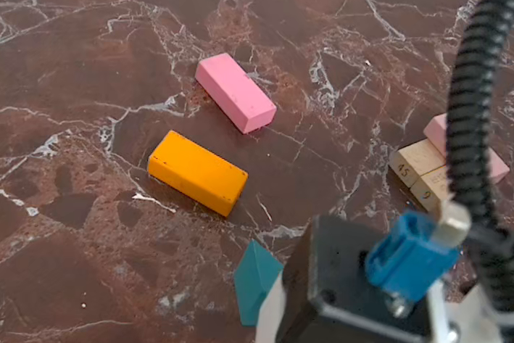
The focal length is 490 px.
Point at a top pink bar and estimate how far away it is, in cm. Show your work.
Location: (233, 89)
Edges: (207, 58), (264, 126)
Size in pixels = √((264 − 207)² + (126 − 58)²) = 89 px
Physical size ≈ 6.5 cm
Distance from the camera = focal length × physical size / size in pixels = 490 × 6.5 / 89 = 35.8 cm
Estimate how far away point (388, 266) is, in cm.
11.3
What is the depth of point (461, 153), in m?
0.105
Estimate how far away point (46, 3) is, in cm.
37.4
